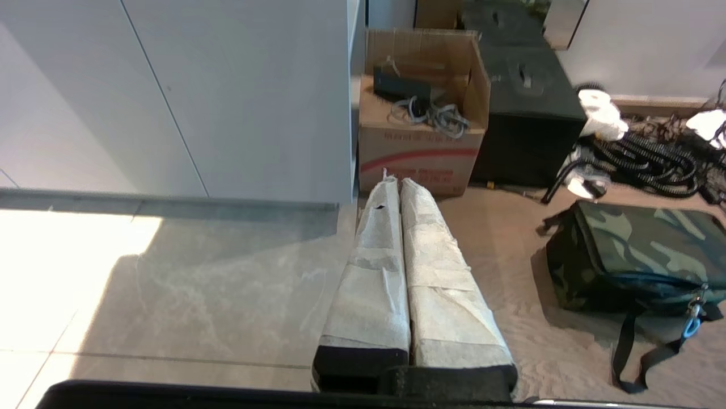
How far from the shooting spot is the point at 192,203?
1.020 m

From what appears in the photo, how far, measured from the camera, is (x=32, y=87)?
684 millimetres

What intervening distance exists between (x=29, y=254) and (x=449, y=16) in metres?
1.406

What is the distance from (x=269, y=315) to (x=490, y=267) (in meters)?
0.536

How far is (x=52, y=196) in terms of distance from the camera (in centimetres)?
103.7

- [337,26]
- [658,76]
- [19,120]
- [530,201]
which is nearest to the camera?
[337,26]

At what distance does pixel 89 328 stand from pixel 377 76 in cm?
88.6

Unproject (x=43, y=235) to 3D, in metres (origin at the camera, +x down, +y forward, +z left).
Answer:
(0.067, 0.948, 0.850)

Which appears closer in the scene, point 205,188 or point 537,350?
point 537,350

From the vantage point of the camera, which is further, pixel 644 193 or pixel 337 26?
pixel 644 193

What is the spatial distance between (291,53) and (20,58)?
1.610ft

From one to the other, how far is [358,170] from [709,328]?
0.901m

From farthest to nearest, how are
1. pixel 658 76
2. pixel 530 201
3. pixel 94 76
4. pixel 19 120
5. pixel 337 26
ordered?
pixel 658 76, pixel 530 201, pixel 19 120, pixel 94 76, pixel 337 26

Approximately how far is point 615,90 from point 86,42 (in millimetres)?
1503

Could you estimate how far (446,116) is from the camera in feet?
2.904

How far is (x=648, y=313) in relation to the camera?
795 millimetres

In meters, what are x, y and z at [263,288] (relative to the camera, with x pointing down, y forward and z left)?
(0.184, 0.849, 0.238)

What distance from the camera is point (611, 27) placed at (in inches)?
43.36

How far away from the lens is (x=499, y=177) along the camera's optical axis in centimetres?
105.6

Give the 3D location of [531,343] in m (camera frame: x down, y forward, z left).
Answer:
(0.285, 0.775, -0.354)

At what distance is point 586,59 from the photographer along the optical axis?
1.180m

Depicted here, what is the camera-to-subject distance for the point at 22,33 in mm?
604

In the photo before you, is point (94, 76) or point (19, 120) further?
point (19, 120)
